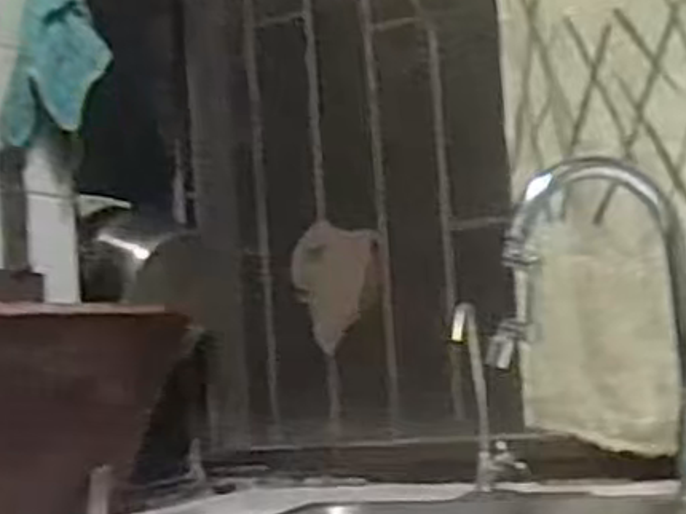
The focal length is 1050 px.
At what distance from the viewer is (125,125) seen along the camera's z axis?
4.891ft

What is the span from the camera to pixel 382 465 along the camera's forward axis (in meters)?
1.365

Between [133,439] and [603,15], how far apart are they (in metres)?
0.735

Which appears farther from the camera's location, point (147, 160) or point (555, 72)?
point (147, 160)

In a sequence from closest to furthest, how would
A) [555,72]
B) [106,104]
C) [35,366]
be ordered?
[35,366] < [555,72] < [106,104]

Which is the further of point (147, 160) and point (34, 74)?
point (147, 160)

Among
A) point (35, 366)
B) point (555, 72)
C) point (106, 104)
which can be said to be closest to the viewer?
point (35, 366)

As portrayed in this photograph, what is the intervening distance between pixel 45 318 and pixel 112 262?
31.6 centimetres

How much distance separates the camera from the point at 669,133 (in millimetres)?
1218

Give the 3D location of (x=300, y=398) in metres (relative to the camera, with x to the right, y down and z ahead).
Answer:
(-0.065, 0.221, 1.656)

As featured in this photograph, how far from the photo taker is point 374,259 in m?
1.512

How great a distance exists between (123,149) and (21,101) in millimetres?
352

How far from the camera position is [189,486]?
1475 millimetres

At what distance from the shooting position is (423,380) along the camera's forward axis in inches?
58.56

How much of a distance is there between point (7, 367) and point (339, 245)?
0.665 m

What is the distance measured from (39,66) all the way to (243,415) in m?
0.627

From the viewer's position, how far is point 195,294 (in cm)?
154.6

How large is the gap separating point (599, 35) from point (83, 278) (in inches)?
26.27

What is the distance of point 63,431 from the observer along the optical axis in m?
1.027

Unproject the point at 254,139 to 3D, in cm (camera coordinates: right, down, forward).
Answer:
(-13.0, -17.5, 162.2)

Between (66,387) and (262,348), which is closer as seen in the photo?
(66,387)

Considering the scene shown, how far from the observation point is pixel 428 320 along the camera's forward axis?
147.8 cm

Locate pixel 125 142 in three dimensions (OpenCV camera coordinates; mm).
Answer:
(-292, -153, 1486)
